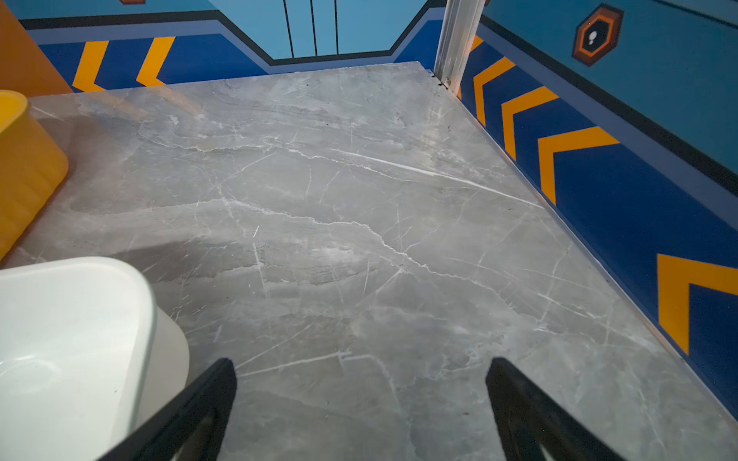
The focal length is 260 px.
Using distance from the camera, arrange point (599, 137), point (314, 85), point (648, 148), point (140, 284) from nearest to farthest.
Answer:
point (140, 284), point (648, 148), point (599, 137), point (314, 85)

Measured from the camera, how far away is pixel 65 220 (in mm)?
236

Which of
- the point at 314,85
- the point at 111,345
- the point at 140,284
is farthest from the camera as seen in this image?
the point at 314,85

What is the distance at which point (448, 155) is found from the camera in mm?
303

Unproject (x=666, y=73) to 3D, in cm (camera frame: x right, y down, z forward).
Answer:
(24.7, -11.2, 20.9)

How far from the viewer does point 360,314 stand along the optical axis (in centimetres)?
19.1

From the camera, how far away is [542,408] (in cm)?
6.8

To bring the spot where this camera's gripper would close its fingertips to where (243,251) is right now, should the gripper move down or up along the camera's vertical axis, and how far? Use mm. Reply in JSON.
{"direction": "up", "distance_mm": 27}

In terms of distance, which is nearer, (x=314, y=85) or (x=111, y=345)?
(x=111, y=345)

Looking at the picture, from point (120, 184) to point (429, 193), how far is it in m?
0.32

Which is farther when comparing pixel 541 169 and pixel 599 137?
pixel 541 169

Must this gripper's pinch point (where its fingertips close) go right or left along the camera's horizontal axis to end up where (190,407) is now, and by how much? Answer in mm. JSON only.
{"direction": "left", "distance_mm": 46}

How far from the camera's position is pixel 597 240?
28.0 cm

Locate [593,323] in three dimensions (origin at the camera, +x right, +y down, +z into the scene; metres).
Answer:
(0.172, 0.070, 0.191)

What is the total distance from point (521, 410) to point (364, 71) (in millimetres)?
451

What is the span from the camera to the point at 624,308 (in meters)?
0.20

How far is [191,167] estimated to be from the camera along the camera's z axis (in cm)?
28.2

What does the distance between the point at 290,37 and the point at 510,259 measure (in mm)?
415

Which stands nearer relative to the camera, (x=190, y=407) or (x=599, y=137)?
(x=190, y=407)

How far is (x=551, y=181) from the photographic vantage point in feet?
1.06

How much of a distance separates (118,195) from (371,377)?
0.29m

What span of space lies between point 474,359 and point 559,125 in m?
0.28

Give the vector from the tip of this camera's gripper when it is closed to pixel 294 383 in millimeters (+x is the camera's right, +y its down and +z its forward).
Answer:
(-40, 46, 70)

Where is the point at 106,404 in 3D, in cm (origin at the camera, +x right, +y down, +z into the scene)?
(-15.0, 10.1, 15.3)

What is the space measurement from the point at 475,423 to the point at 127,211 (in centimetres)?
32.5

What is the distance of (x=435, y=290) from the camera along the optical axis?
204mm

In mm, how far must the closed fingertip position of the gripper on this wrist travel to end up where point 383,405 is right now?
86
